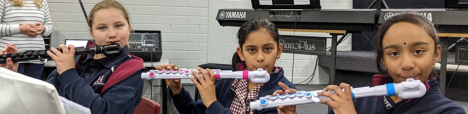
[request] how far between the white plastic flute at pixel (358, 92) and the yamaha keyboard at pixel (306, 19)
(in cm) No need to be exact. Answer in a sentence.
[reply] The distance of the white plastic flute at pixel (358, 92) from the yamaha keyboard at pixel (306, 19) is about 106 cm.
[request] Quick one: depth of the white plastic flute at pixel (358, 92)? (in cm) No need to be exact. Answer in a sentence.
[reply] In camera coordinates, the white plastic flute at pixel (358, 92) has a depth of 150 cm.
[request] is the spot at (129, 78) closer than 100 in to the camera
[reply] Yes.
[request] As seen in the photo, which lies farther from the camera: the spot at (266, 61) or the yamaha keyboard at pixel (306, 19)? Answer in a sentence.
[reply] Given the spot at (266, 61) and the yamaha keyboard at pixel (306, 19), the farther one from the lens is the yamaha keyboard at pixel (306, 19).
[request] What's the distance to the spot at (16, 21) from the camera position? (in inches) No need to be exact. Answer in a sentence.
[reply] The spot at (16, 21) lies at roughly 115 in from the camera.
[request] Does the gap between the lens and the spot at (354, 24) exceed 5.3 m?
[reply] No.
